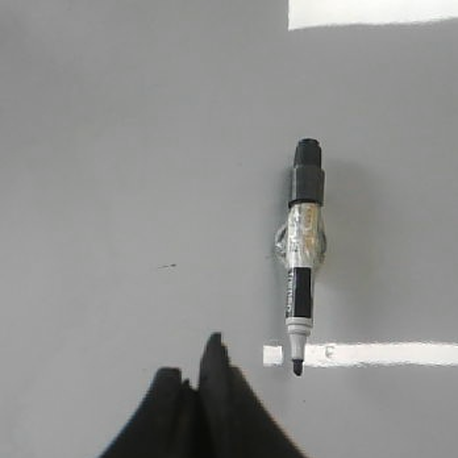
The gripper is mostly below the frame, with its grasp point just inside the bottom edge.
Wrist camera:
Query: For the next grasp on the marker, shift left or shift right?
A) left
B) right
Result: B) right
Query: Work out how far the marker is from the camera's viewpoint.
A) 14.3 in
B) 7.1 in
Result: A) 14.3 in
